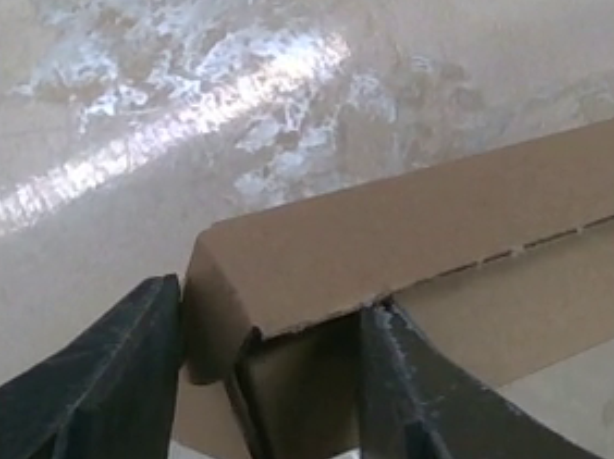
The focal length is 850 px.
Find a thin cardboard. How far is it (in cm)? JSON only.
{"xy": [532, 251], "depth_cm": 16.3}
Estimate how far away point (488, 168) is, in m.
0.172
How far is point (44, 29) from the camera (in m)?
0.274
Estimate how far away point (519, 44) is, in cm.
33.1
